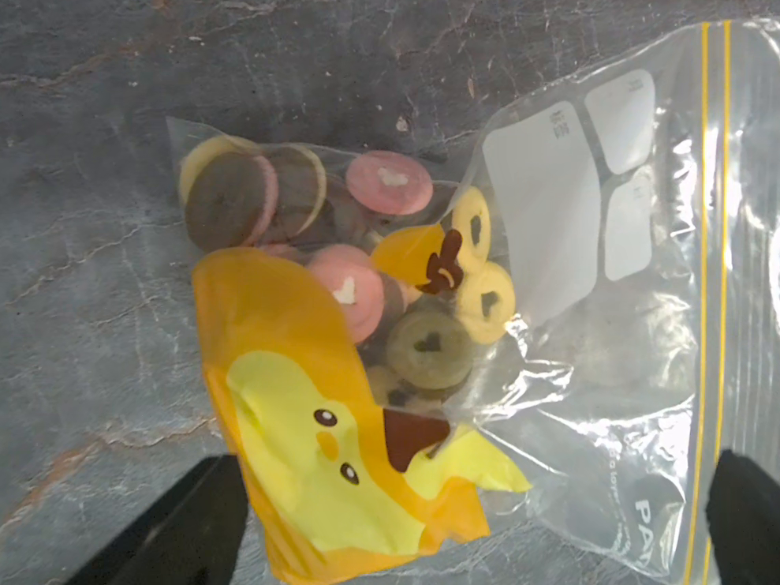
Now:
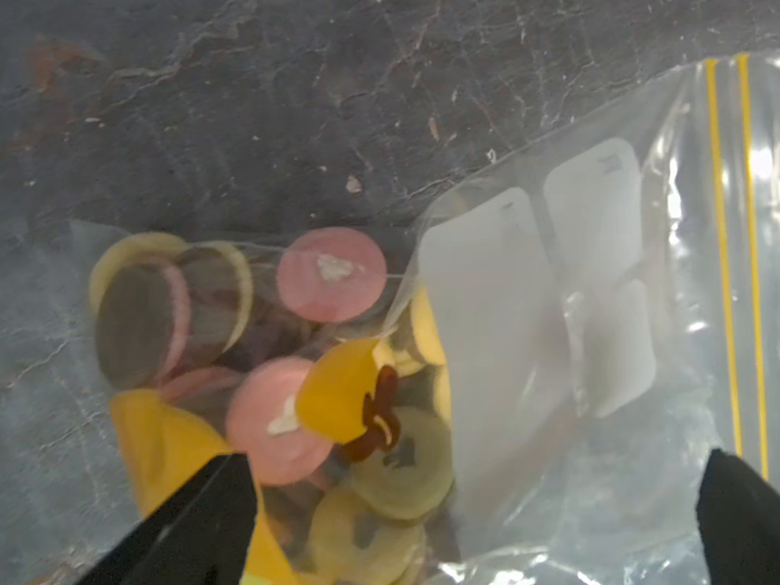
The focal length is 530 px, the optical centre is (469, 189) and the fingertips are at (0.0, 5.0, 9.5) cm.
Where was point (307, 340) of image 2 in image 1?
[361, 235]
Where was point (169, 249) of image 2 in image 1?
[256, 147]
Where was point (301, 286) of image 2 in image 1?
[366, 186]
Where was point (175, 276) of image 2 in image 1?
[265, 163]
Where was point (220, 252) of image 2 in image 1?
[300, 152]
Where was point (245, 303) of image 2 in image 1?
[321, 192]
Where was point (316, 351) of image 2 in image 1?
[368, 242]
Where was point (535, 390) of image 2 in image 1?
[567, 253]
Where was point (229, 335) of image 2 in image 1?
[306, 215]
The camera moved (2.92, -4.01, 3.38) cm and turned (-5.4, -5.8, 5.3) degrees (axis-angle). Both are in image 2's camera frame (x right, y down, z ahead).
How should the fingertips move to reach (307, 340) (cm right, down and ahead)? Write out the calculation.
In image 1: (361, 235)
Lens distortion: small
With the camera's turn undone = (361, 235) rotated by (5.4, 5.8, -5.3) degrees = (419, 192)
Shift in y = 192 - 340 = -148 px
Pixels from centre = 192 - 189 = 3 px
Depth = (focal length · move down - pixels from centre · move ahead) / shift = (530 · (-4.01) - 3 · 3.38) / (-148) = (-2125.3 - 10.14) / (-148) = -2135.44 / (-148) = 14.4 cm
Right of the camera ≈ -4.5 cm
Down from the camera ≈ 3.9 cm
Offset = (right, down, depth) - fingertips = (-4.5, 3.9, 14.4) - (0.0, 5.0, 9.5) = (-4.5, -1.1, 4.9) cm
Would closing now pinch that exact spot? no
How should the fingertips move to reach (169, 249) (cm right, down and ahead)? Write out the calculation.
In image 1: (256, 147)
Lens distortion: small
With the camera's turn undone = (256, 147) rotated by (5.4, 5.8, -5.3) degrees = (309, 116)
Shift in x = 309 - 169 = 140 px
Pixels from centre = 309 - 469 = -160 px
Depth = (focal length · move right - pixels from centre · move ahead) / shift = (530 · 2.92 - (-160) · 3.38) / 140 = (1547.6 - (-540.8)) / 140 = 2088.4 / 140 = 14.9 cm
Right of the camera = (x - centre x) · depth / focal length = (169 - 469) · 14.9 / 530 = -8.4 cm
Down from the camera = (y - centre y) · depth / focal length = (249 - 189) · 14.9 / 530 = 1.7 cm
Offset = (right, down, depth) - fingertips = (-8.4, 1.7, 14.9) - (0.0, 5.0, 9.5) = (-8.4, -3.3, 5.4) cm
Would closing now pinch that exact spot? no
